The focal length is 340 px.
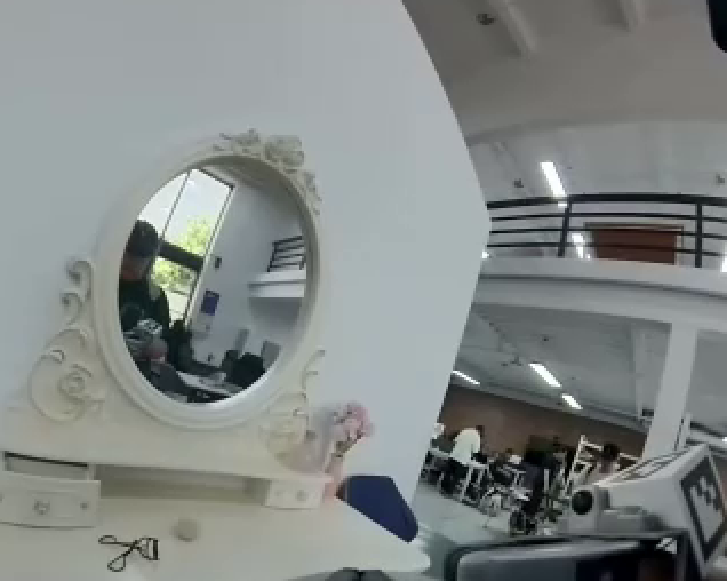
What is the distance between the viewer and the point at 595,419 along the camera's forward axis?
17.069 feet

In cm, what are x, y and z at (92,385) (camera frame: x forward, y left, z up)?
(54.0, 52.2, -14.8)

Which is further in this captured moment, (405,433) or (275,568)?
(405,433)

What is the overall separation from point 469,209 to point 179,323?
4.082 ft

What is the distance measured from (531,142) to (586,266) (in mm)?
1681

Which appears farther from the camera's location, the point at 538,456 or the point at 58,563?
the point at 538,456

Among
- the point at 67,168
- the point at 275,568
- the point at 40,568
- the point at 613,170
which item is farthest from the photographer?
the point at 613,170

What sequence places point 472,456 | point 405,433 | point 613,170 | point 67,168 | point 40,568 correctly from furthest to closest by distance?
point 472,456 > point 613,170 > point 405,433 > point 67,168 > point 40,568

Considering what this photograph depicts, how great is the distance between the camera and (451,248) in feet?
4.610

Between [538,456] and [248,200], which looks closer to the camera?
[248,200]

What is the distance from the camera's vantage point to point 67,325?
51.9cm

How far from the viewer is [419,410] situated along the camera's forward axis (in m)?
1.287

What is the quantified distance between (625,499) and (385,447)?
1.070 metres

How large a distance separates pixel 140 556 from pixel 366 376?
2.640ft

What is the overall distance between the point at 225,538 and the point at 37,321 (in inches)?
21.27

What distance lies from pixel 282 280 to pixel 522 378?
5.163 metres

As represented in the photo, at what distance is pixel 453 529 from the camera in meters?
3.512

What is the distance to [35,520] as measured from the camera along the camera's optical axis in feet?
0.950

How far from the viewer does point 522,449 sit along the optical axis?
5.203 metres

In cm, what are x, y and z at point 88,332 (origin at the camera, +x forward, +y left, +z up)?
(54.3, 51.2, -4.6)

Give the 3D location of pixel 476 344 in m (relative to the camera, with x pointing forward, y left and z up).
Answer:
(4.823, -1.624, -0.714)

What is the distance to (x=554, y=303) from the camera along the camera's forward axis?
3.197 metres

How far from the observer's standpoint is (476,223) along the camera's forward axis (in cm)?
156.6
